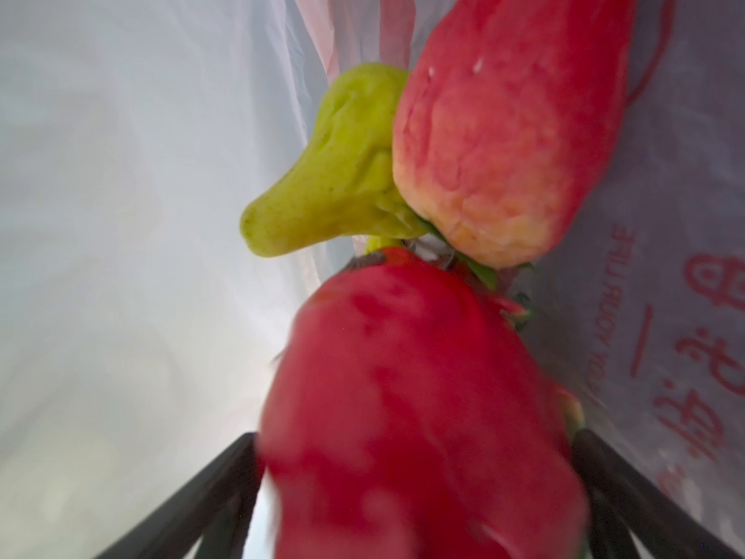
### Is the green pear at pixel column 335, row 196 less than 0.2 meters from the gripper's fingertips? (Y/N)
Y.

